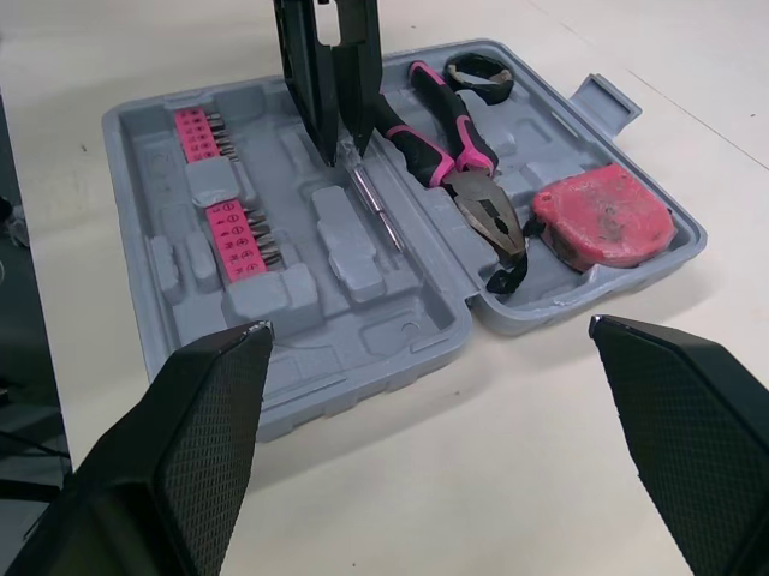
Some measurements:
Input: In which direction, left or right, would the pink perforated handle travel across the frame if it were taken away from the middle?
[A] left
[B] right
Output: A
Input: Suppose the image is mirrored across its vertical midline. Is the pink perforated handle then right or left of centre?
[A] left
[B] right
Output: B
